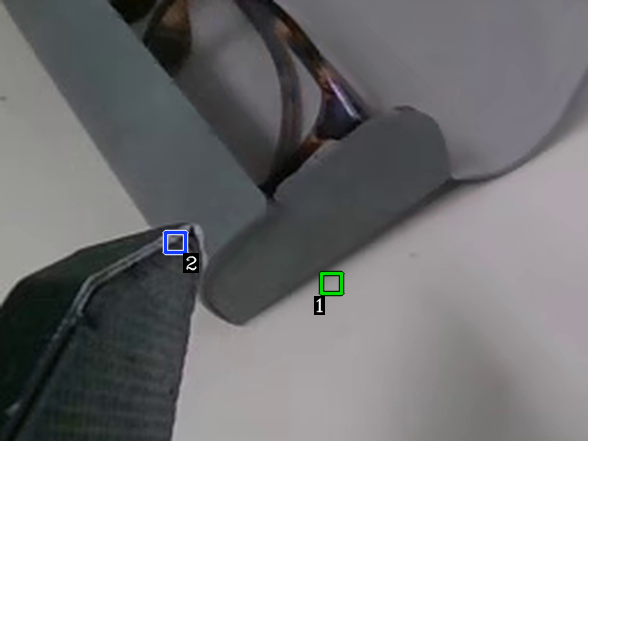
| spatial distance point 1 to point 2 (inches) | 4 |
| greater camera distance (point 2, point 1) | point 1 |
